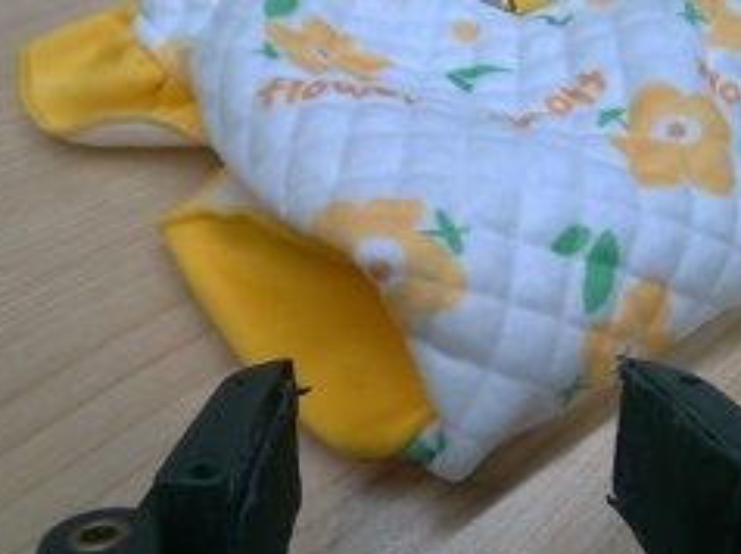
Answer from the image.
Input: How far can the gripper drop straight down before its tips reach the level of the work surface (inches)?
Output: 0.8 inches.
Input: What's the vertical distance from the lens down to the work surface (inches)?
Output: 4.9 inches.
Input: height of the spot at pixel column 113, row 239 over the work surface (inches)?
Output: 0.0 inches.
